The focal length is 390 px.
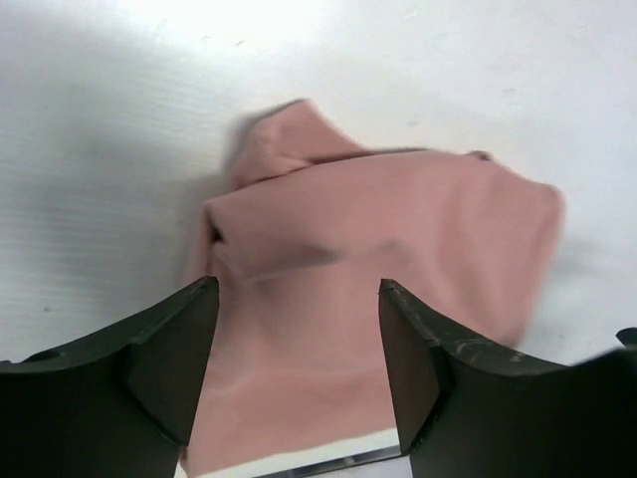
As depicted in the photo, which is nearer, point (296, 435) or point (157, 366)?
point (157, 366)

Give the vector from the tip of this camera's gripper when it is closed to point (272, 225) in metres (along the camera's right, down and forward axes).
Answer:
(-0.012, -0.024, 0.022)

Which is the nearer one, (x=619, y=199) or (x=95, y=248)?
(x=95, y=248)

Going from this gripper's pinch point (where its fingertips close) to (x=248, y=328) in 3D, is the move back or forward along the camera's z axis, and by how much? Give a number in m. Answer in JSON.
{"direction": "forward", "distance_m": 0.060}

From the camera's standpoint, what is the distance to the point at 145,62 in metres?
0.151

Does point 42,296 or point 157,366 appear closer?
point 157,366

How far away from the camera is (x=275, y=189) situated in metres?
0.172

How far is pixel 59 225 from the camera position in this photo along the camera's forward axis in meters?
0.167

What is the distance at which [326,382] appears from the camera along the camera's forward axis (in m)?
0.255

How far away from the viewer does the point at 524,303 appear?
0.289 meters

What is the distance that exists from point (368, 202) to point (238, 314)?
0.088 metres

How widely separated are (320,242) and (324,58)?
0.085 meters

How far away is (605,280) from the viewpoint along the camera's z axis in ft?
1.402

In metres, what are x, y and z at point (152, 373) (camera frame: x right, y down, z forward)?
(-0.037, 0.031, 0.091)

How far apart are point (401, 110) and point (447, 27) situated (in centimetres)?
4.6

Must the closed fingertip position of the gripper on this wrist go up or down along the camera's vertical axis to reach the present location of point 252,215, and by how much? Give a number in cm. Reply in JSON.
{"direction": "up", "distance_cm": 2.9}

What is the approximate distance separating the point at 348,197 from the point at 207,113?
7.4cm

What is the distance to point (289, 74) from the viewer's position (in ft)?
0.580

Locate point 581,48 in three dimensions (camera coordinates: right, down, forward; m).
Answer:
(0.171, -0.122, 0.243)

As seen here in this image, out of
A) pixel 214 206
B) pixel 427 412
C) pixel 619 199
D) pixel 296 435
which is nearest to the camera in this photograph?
pixel 427 412

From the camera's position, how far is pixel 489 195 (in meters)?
0.241

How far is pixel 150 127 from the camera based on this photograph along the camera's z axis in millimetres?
164

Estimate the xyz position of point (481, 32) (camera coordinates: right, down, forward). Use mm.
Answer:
(92, -113, 208)

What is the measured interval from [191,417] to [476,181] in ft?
0.653

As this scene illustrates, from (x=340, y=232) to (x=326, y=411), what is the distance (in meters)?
0.143

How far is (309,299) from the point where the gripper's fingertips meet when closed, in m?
0.061

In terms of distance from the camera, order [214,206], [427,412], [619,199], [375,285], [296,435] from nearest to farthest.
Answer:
1. [427,412]
2. [214,206]
3. [375,285]
4. [296,435]
5. [619,199]
